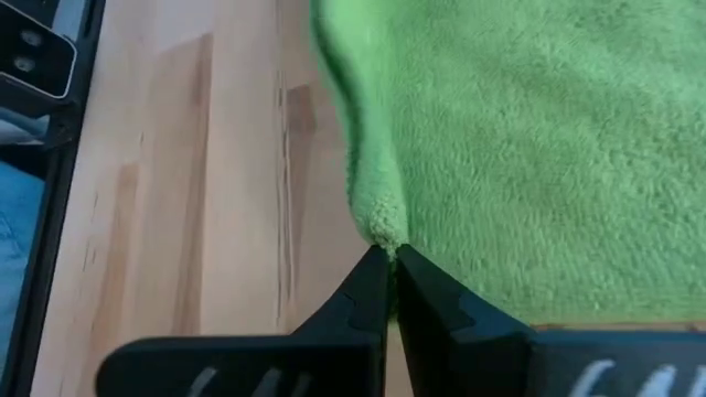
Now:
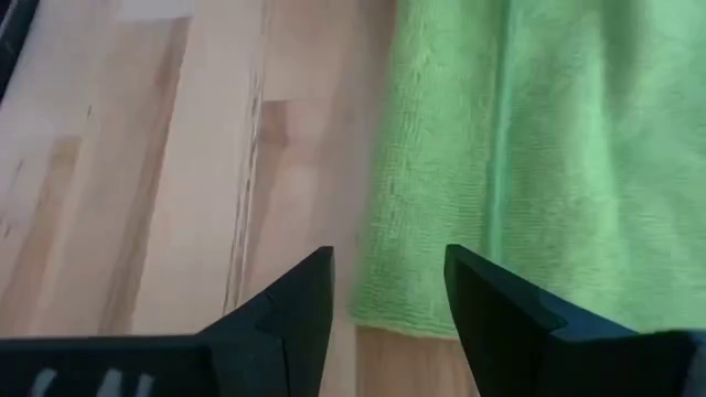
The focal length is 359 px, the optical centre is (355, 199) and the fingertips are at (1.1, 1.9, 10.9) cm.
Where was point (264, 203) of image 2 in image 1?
[301, 189]
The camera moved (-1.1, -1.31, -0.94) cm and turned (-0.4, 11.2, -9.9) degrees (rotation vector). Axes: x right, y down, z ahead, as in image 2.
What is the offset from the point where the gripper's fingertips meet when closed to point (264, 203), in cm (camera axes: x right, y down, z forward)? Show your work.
Same point in image 1: (301, 189)
Lens distortion: small
With the camera's turn undone = (301, 189) rotated by (0.4, -11.2, 9.9) degrees = (229, 170)
Parallax in x = 229 - 264 = -35 px
Pixels from centre = 229 - 355 = -126 px
Depth = (focal length * move right - pixels from centre * move ahead) / parallax = (359 * (-1.1) - (-126) * (-0.94)) / (-35) = (-394.9 - 118.44) / (-35) = -513.34 / (-35) = 14.7 cm
Right of the camera = (x - centre x) * depth / focal length = (264 - 355) * 14.7 / 359 = -3.7 cm
Down from the camera = (y - centre y) * depth / focal length = (203 - 199) * 14.7 / 359 = 0.2 cm
Offset = (right, down, depth) - fingertips = (-3.7, 0.2, 14.7) - (1.1, 1.9, 10.9) = (-4.8, -1.7, 3.8) cm
Between the fingers? no
